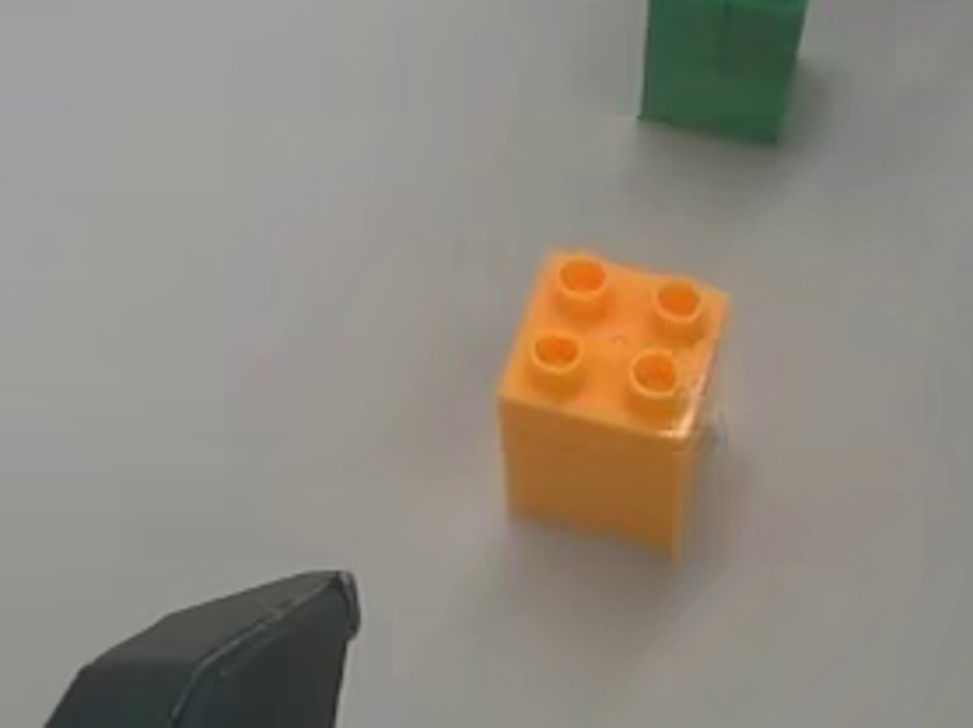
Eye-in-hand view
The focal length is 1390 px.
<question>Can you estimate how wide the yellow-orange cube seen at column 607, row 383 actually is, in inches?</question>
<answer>About 1.2 inches.</answer>
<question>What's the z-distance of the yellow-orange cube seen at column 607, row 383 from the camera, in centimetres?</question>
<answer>20.9 centimetres.</answer>
